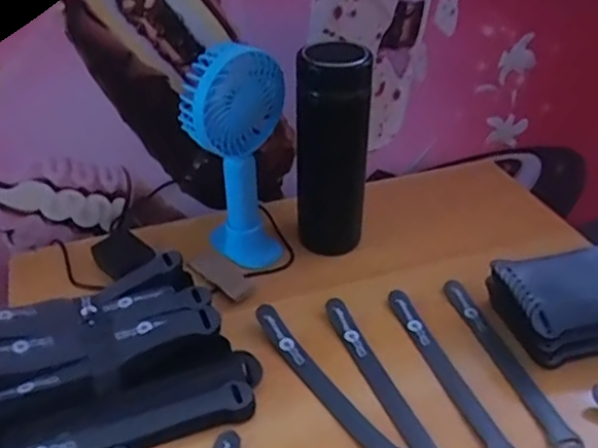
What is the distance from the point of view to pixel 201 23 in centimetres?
69.0

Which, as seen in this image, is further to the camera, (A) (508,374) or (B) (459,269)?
(B) (459,269)

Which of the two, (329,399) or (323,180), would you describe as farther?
(323,180)

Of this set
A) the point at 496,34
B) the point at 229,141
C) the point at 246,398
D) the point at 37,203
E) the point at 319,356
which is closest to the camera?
the point at 246,398

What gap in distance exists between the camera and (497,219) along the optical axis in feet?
2.492

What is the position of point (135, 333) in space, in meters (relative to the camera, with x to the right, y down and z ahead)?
(-0.140, 0.094, 0.527)

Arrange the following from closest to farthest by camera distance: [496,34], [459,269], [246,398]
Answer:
[246,398]
[459,269]
[496,34]

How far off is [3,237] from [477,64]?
2.254 ft

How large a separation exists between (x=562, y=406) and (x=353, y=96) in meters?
0.342

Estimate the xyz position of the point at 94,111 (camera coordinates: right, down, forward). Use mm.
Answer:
(-228, -125, 685)

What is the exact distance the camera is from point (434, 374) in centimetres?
53.2

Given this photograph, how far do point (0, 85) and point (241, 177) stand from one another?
0.885ft

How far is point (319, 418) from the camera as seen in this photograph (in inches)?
19.41

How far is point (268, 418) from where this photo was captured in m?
0.493

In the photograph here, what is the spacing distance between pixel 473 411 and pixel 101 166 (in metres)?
0.485

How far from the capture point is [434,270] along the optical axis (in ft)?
2.632

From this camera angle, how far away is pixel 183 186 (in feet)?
2.503

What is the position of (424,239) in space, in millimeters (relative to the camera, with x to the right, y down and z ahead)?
(162, 21, 791)

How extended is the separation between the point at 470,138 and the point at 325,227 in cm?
38.7

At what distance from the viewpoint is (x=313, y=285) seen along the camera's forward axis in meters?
0.639

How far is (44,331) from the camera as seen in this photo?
1.755ft

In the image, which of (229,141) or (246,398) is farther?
(229,141)

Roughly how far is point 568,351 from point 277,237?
0.329 meters
